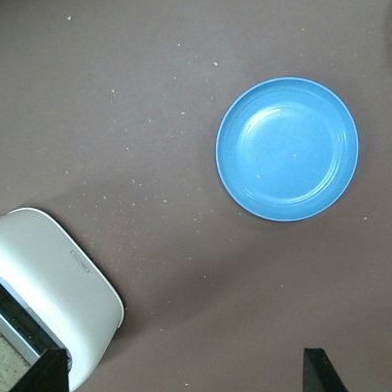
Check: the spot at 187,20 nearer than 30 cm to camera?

no

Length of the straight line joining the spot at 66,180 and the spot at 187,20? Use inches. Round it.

11 in

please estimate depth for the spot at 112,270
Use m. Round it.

0.60 m

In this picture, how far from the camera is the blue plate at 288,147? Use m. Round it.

0.56 m

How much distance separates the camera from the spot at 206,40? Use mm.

552 mm

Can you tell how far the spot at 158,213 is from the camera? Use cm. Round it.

59 cm

